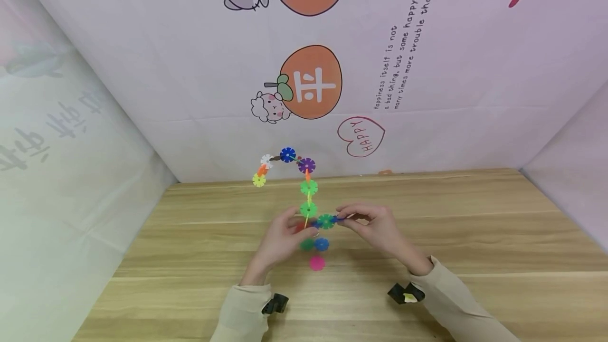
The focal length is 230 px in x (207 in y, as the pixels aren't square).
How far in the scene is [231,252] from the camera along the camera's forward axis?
507 mm

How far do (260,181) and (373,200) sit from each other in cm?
30.1

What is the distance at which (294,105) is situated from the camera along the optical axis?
483mm

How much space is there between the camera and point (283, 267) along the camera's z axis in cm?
47.1

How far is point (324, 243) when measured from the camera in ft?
1.643

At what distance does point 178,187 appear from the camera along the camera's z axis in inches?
26.31

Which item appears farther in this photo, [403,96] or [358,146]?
[358,146]

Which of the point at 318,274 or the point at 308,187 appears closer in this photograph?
the point at 308,187

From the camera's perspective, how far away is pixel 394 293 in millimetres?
370

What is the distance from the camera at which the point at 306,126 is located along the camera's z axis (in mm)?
529

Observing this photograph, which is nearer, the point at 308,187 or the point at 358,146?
the point at 308,187

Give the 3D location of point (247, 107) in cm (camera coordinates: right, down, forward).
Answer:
(-11.0, -15.3, 49.1)

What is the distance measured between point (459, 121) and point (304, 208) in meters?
0.419

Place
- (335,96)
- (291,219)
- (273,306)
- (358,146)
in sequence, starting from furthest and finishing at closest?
(358,146), (335,96), (291,219), (273,306)

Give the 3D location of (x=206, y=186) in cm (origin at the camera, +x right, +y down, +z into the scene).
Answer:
(-27.0, 5.4, 66.2)

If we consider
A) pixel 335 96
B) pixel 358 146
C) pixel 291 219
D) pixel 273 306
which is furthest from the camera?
pixel 358 146

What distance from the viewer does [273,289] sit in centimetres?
43.8

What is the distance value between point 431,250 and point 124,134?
73.0 cm

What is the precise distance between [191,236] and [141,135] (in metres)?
0.304

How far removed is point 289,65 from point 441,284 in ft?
1.497

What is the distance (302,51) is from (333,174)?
1.194ft

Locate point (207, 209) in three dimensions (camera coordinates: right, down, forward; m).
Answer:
(-0.242, 0.116, 0.604)

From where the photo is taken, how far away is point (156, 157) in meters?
0.623
